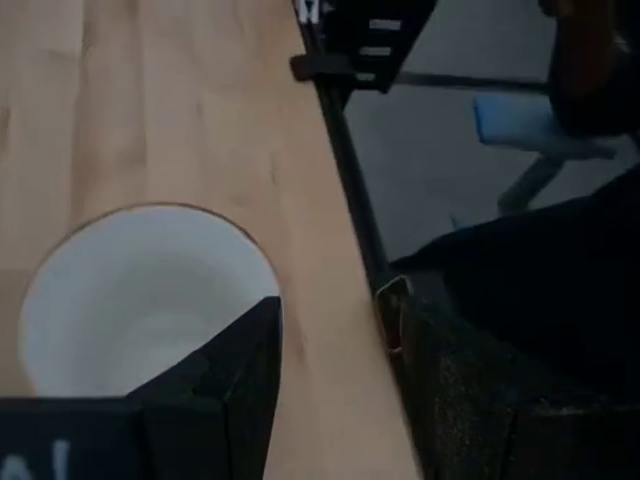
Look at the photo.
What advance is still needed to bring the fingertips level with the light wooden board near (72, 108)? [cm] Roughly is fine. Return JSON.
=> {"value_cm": 24}
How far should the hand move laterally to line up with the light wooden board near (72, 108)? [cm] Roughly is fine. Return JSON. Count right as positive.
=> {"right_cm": -19}
